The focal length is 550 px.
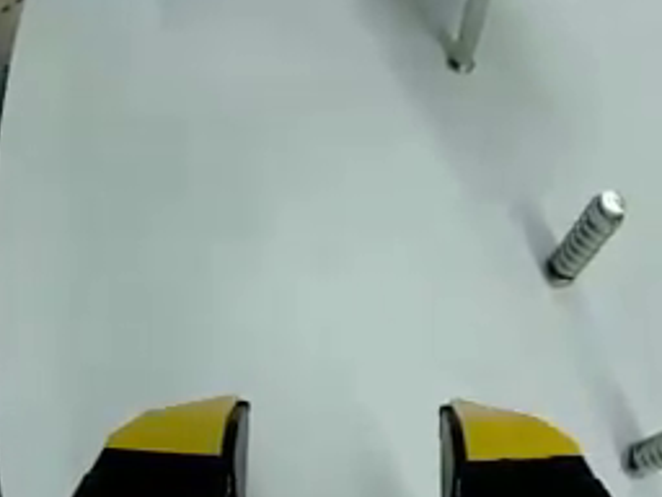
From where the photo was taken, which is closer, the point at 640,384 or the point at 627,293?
the point at 640,384

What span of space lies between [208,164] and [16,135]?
0.380ft

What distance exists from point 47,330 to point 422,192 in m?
0.184

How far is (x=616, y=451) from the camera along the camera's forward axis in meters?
0.200

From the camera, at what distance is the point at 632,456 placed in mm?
197

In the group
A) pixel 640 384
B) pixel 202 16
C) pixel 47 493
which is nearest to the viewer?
pixel 47 493

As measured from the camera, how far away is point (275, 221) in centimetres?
24.9

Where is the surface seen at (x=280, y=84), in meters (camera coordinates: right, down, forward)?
(-0.028, -0.091, 0.294)

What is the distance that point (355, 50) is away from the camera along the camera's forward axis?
1.027 feet

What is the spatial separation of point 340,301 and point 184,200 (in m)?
0.087

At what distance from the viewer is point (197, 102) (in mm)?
284

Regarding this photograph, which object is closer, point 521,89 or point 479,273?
point 479,273

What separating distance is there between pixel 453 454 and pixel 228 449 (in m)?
0.040

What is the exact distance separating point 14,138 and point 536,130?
0.294 metres

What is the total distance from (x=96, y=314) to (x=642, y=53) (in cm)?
39.2

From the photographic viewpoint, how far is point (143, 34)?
31.1 centimetres

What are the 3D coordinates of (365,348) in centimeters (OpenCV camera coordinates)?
(1.4, 4.1, 22.1)

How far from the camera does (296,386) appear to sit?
211 mm

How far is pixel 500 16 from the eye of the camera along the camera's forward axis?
0.345m

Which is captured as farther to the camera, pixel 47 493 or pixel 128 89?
pixel 128 89

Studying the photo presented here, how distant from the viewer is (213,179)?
0.258m

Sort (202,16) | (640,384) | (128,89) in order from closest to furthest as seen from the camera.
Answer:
1. (640,384)
2. (128,89)
3. (202,16)

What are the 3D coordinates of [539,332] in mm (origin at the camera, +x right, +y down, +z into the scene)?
(91, 39, 227)
